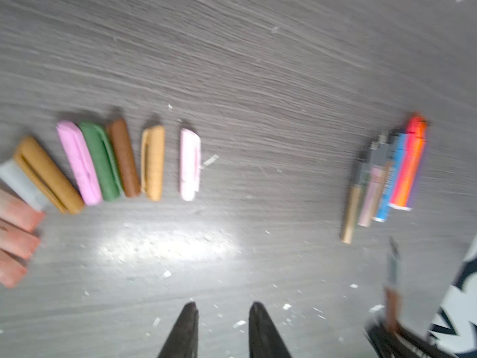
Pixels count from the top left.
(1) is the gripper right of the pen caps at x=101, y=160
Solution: yep
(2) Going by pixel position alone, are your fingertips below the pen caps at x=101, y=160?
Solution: yep
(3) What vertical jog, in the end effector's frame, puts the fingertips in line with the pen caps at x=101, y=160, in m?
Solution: up by 0.027 m
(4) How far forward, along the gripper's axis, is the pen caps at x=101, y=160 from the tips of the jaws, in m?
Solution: 0.101 m
